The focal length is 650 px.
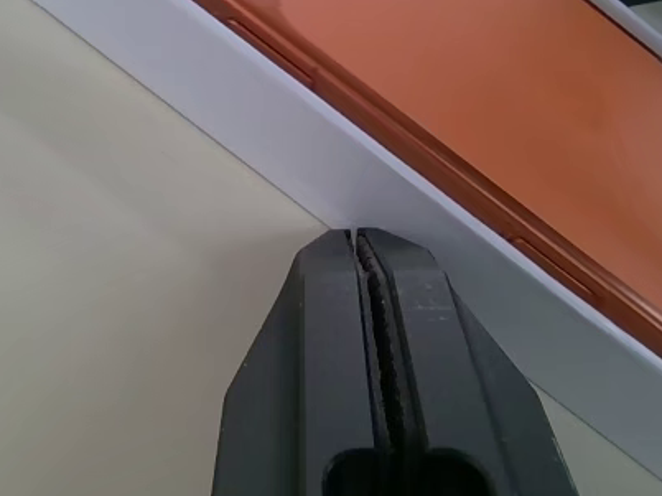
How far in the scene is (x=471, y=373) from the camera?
6.5 centimetres

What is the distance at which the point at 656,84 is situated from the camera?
0.459ft

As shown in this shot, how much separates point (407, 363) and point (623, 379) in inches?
1.95

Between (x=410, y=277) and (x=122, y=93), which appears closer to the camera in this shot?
(x=410, y=277)

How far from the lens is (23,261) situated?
86 mm

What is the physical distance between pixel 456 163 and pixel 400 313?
0.110 feet

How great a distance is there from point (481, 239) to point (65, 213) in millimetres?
59

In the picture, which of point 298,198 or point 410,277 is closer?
point 410,277

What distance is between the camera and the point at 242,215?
104mm

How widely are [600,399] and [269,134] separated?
6.6 centimetres

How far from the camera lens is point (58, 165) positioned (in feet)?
0.308

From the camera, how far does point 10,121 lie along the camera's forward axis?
9.4 centimetres

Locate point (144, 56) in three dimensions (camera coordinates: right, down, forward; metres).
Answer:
(-0.029, -0.030, 0.098)

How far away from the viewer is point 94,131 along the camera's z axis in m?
0.098

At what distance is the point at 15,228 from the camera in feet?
0.285

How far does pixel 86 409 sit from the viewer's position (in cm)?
8.1

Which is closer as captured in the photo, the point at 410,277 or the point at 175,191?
the point at 410,277

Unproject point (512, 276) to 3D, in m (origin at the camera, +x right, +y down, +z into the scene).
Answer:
(0.026, 0.004, 0.094)

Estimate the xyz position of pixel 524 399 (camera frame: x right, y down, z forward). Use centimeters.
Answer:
(1.9, 1.5, 6.6)

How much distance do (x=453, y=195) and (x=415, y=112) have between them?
0.013 m

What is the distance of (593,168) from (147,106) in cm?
7.5
